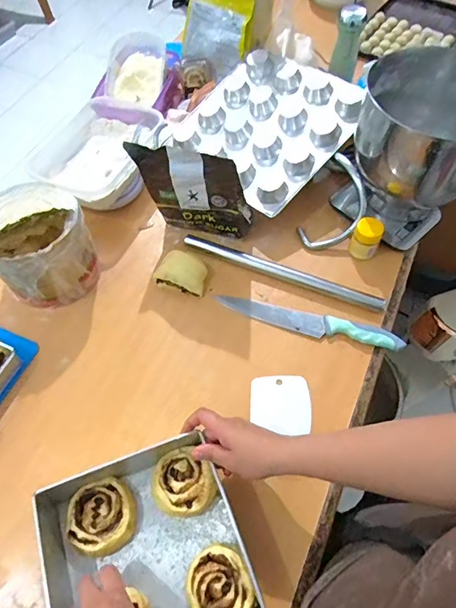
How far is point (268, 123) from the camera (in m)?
0.81
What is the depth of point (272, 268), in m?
0.72
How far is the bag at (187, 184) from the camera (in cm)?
70.5
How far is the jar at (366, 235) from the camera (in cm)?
74.2
